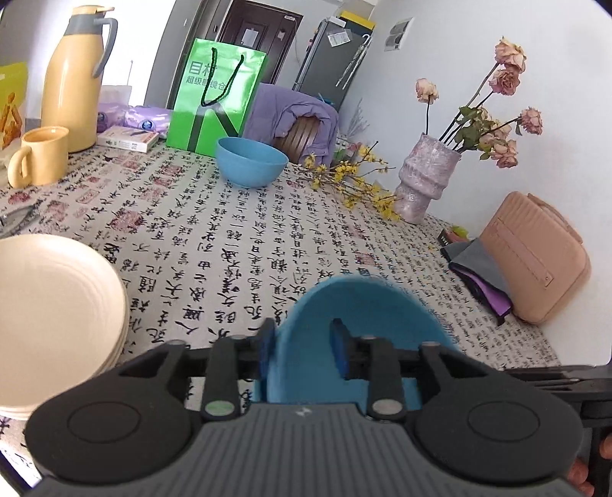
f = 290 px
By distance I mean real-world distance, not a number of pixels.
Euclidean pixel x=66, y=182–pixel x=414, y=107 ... 1.741m.
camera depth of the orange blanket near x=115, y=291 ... Not found.
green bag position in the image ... x=214, y=95
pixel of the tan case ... x=536, y=256
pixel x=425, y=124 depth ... 1.362m.
